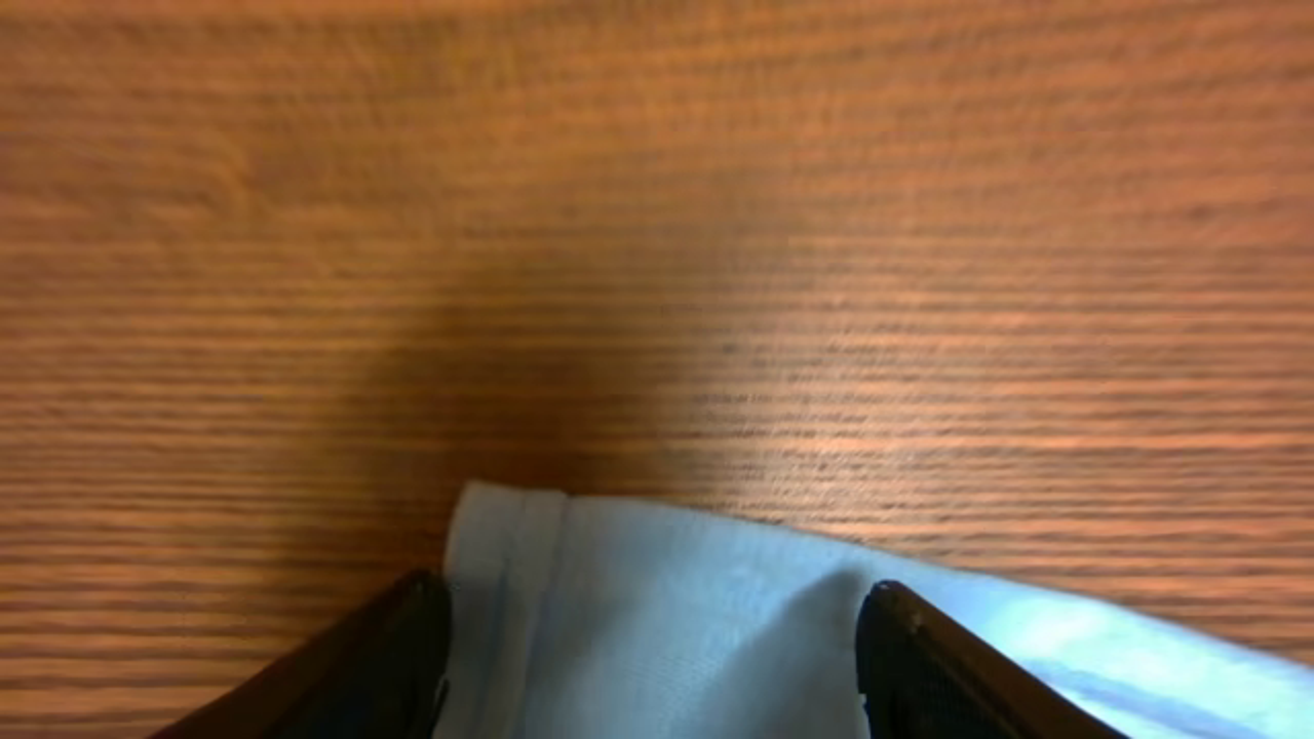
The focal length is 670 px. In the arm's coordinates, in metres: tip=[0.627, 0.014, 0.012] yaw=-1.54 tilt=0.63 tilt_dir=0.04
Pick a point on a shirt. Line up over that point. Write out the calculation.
Shirt: at (614, 614)
Going straight down, the gripper lands at: (653, 598)
Error right in the image ≈ -0.006 m
Error up in the image ≈ -0.003 m
Image right, in the arm's axes = (cos(yaw), sin(yaw)) = (cos(-1.54), sin(-1.54)) = (0.031, -1.000)
Image up, in the arm's axes = (-sin(yaw), cos(yaw)) = (1.000, 0.031)
Move = error right × image right + error up × image up = -0.006 × (0.031, -1.000) + (-0.003) × (1.000, 0.031) = (-0.003, 0.006) m
Goal = tip + move = (0.627, 0.014) + (-0.003, 0.006) = (0.624, 0.020) m
Length of the move = √((-0.003)² + 0.006²) = 0.007 m
Lined up before moving (within 0.02 m)? 0.007 < 0.02, so yes
